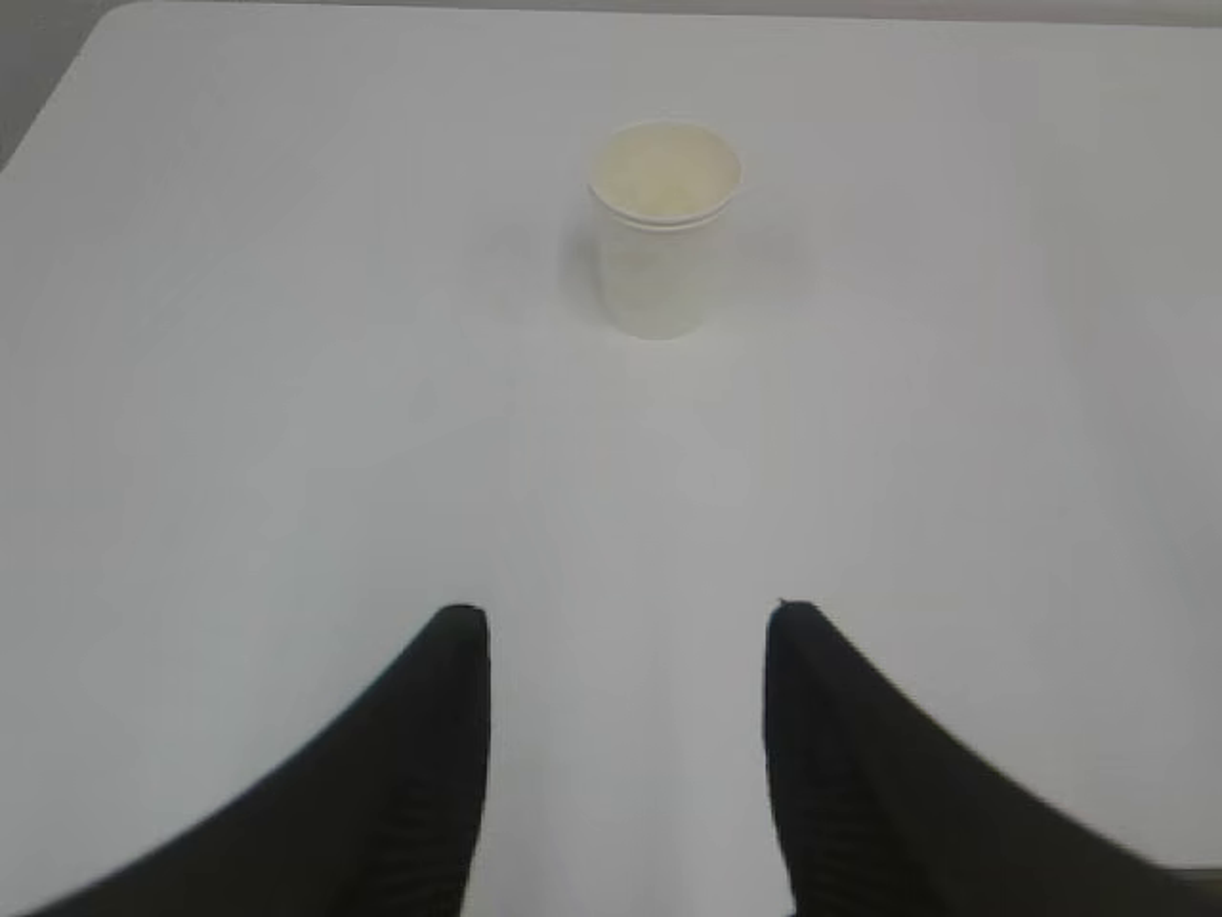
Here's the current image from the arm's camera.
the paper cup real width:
5.7cm
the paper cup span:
10.2cm
